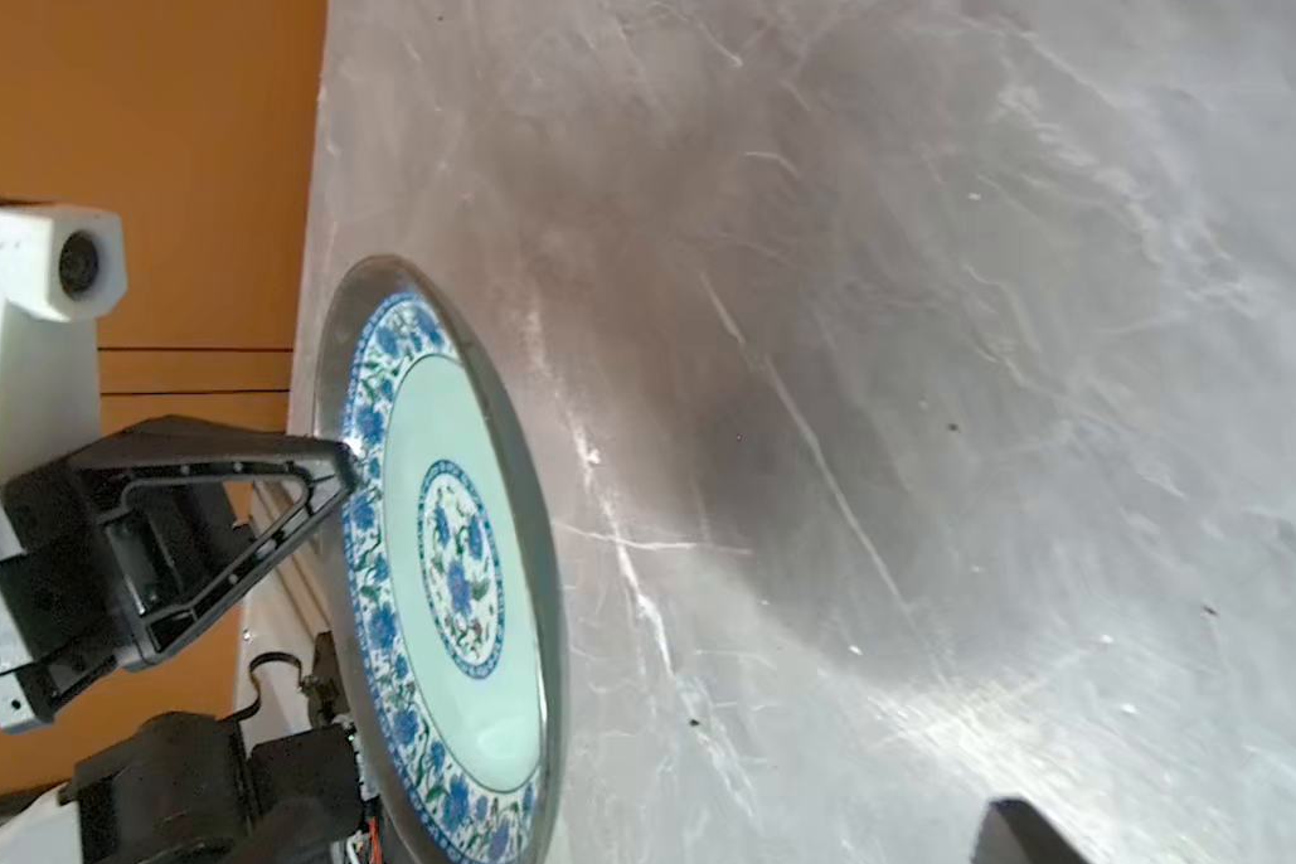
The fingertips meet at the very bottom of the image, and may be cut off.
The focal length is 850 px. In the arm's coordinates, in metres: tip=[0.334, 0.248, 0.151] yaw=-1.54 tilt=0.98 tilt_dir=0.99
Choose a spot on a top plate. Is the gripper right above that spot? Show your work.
Top plate: at (454, 637)
Where the gripper would land: (1159, 636)
Offset right in the picture: about -0.136 m
Offset up in the picture: about -0.013 m
Picture right, in the arm's axes = (cos(yaw), sin(yaw)) = (cos(-1.54), sin(-1.54)) = (0.031, -1.000)
Picture up, in the arm's axes = (-sin(yaw), cos(yaw)) = (1.000, 0.031)
Move = offset right * picture right + offset up * picture up = -0.136 * (0.031, -1.000) + (-0.013) * (1.000, 0.031) = (-0.017, 0.136) m
Goal = tip + move = (0.334, 0.248) + (-0.017, 0.136) = (0.317, 0.384) m
Distance to move = sqrt((-0.017)^2 + 0.136^2) = 0.137 m
Lined up (within 0.02 m)? 0.137 >= 0.02, so no
